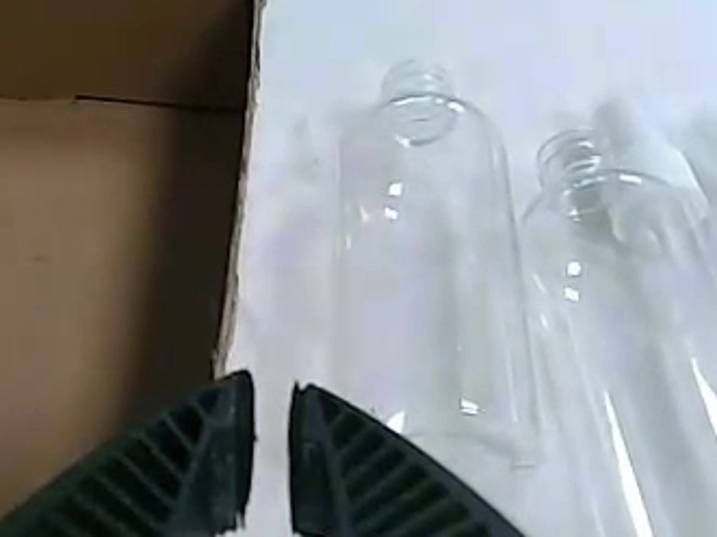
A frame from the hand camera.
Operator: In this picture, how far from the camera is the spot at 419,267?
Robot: 24.7 centimeters
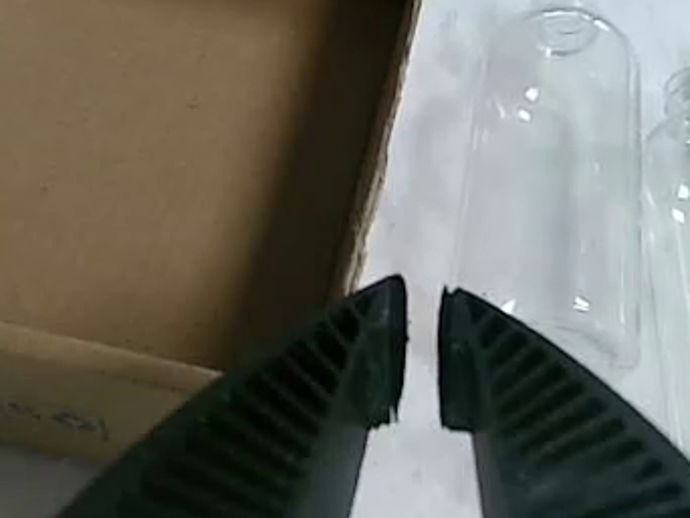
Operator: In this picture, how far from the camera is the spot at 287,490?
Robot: 9.6 centimeters
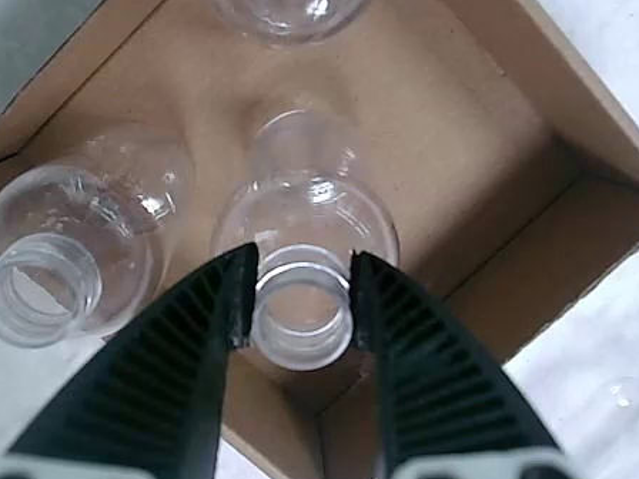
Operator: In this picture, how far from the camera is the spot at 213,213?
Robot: 23.4 centimeters
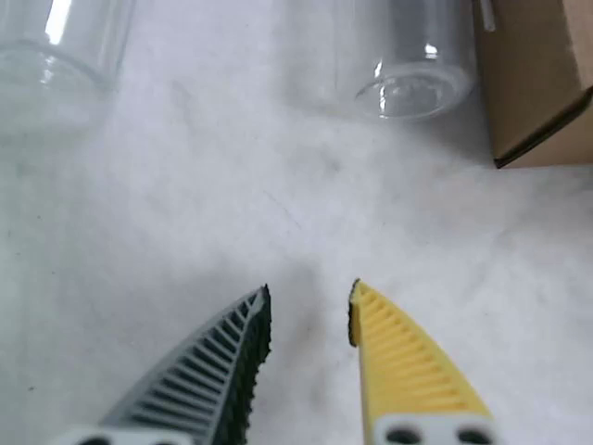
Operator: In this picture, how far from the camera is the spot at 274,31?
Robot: 21.2 centimeters
